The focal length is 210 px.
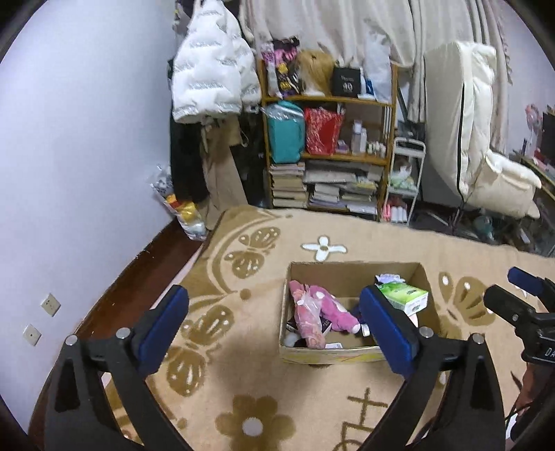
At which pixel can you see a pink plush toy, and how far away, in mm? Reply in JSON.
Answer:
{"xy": [333, 309], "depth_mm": 327}

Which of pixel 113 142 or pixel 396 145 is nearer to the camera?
pixel 113 142

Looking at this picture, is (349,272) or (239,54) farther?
(239,54)

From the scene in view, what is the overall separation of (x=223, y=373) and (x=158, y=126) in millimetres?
1236

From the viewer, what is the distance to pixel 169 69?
2.484ft

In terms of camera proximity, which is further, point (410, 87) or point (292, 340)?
point (410, 87)

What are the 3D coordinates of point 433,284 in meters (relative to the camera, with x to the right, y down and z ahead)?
(0.383, 0.140, 0.396)

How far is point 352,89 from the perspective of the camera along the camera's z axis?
0.857 m

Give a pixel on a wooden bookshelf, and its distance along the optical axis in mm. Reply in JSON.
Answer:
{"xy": [348, 158], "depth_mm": 1075}

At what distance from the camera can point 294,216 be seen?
658 millimetres

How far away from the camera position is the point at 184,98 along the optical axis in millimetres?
661

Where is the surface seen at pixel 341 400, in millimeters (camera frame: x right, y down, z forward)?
(108, 279, 247)

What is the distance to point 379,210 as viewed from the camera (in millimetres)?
1188

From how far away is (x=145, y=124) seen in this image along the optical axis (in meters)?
0.918

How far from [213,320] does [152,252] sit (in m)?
0.990

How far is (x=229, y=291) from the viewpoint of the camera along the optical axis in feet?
1.468

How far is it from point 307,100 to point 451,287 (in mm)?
1039

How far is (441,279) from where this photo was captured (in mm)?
401

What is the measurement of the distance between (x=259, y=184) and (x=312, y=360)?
1123 millimetres
